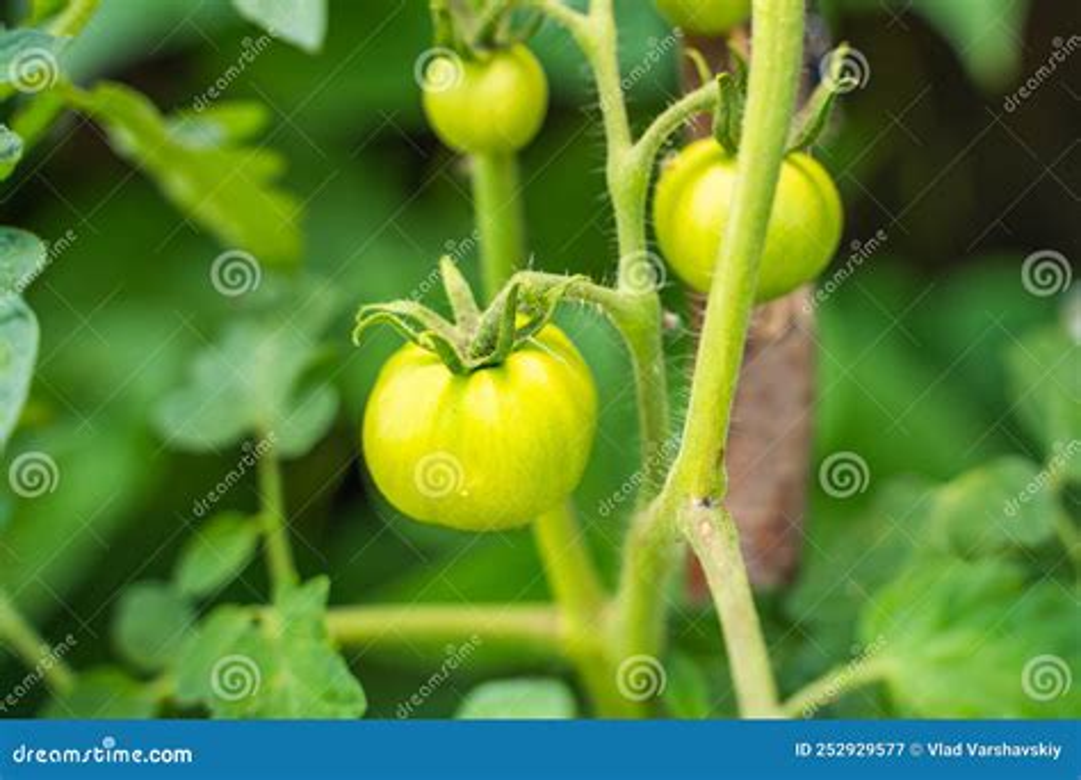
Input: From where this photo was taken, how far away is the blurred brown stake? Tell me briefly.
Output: Close to 77.5 cm.
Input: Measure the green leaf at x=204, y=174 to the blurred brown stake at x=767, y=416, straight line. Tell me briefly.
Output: approx 17.7 cm
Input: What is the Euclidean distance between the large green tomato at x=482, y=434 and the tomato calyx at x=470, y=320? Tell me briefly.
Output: Close to 2.7 cm.
